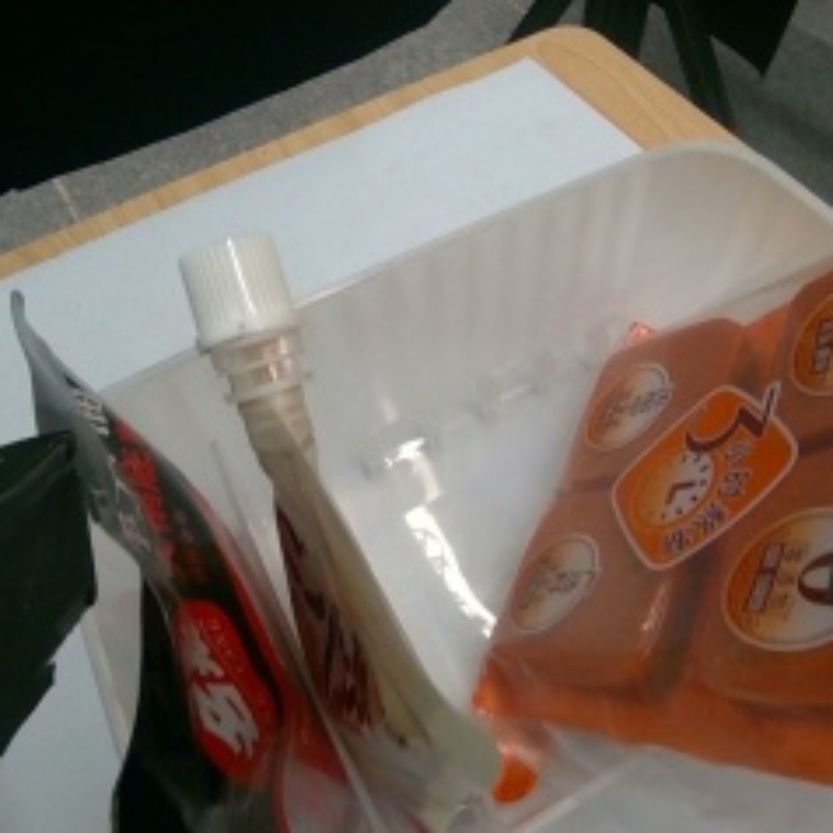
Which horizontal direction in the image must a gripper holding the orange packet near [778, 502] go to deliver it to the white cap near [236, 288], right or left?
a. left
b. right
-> a
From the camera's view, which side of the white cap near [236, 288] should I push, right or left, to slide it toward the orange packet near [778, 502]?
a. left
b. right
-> a
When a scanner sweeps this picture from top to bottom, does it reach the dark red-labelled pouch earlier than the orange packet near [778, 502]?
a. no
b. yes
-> a
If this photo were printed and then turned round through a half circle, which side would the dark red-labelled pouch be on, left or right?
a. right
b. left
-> a
